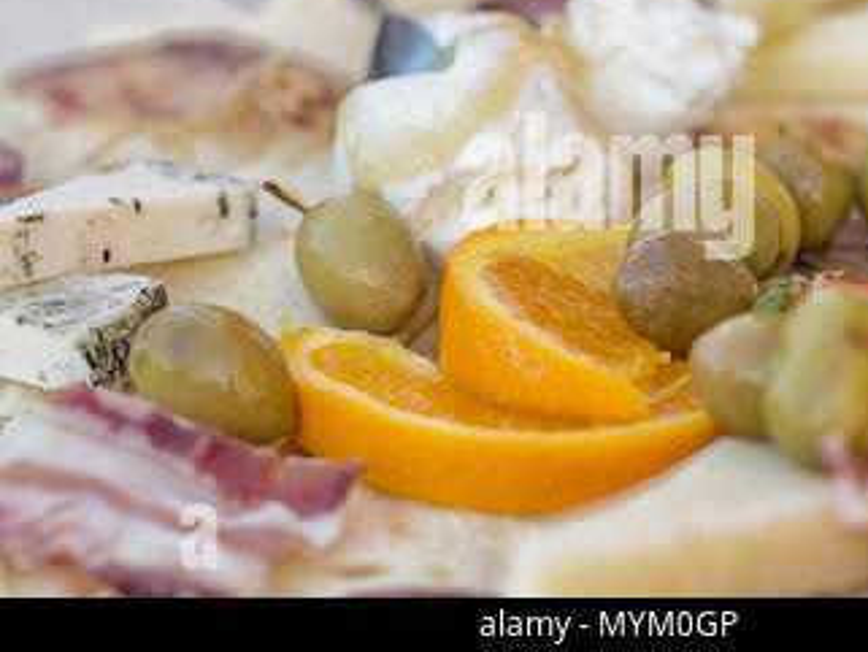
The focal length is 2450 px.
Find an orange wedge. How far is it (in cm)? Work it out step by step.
Pixel: (466, 431)
Endpoints: (298, 393), (671, 463)
Size in pixels = √((671 - 298)² + (463 - 393)²) = 380 px
True size ≈ 6.2 cm
Depth = focal length × true size / size in pixels = 2450 × 6.2 / 380 = 40.0 cm
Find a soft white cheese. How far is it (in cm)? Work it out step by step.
Pixel: (479, 136)
Endpoints: (339, 128), (604, 144)
Size in pixels = √((604 - 339)² + (144 - 128)²) = 265 px
True size ≈ 5.2 cm
Depth = focal length × true size / size in pixels = 2450 × 5.2 / 265 = 48.1 cm
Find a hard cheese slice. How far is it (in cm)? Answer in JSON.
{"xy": [709, 537], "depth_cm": 36.7}
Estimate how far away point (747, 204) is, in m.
0.456
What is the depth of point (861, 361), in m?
0.365
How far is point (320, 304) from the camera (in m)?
0.459
